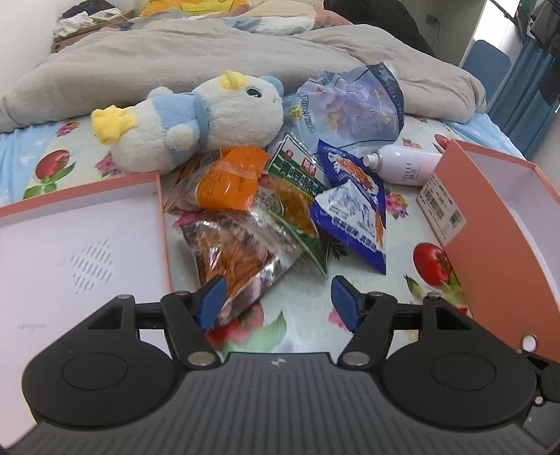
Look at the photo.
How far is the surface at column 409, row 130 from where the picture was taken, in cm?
49.2 cm

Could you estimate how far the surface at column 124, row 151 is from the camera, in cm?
24.0 cm

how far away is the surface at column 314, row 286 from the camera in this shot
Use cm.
25.1 cm

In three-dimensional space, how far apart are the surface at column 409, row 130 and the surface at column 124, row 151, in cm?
52.7 cm

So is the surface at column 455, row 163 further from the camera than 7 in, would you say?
yes

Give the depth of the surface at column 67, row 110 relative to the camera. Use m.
0.341 m

